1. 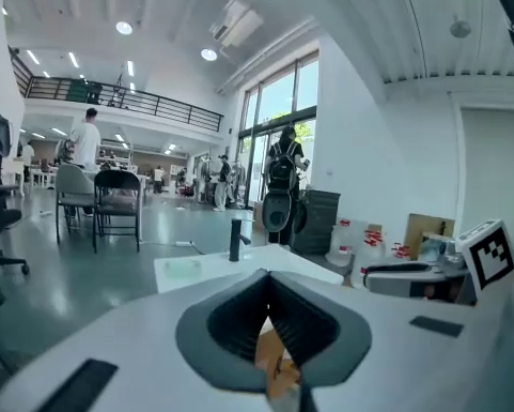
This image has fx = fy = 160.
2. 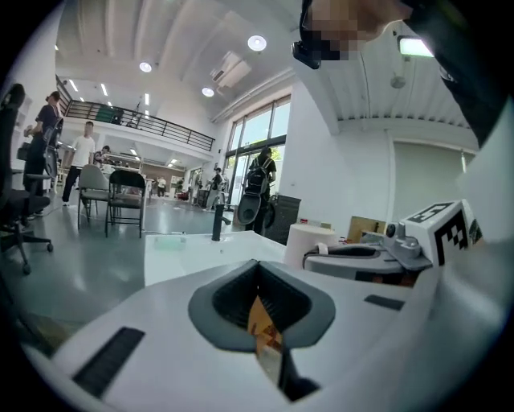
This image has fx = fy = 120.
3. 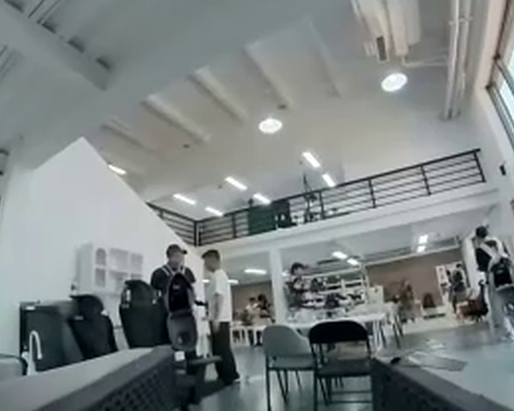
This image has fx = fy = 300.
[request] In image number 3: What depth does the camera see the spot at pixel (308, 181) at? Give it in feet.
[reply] 23.2
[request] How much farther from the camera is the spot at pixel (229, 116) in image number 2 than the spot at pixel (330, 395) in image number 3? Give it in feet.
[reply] 9.2
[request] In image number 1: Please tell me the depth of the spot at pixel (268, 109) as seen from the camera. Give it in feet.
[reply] 14.4
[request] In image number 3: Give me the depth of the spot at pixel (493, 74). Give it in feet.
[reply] 14.7
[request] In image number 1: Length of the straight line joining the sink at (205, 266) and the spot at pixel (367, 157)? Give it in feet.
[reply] 8.3
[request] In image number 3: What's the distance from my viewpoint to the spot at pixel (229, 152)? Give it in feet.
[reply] 25.6
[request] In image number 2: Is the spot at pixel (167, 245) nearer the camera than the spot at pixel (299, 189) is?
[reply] yes
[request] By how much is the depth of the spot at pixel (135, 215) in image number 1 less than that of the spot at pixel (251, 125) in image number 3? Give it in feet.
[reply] 20.7
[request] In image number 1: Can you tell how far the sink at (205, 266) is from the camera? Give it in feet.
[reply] 1.8
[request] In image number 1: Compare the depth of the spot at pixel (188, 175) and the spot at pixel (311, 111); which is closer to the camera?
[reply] spot at pixel (311, 111)
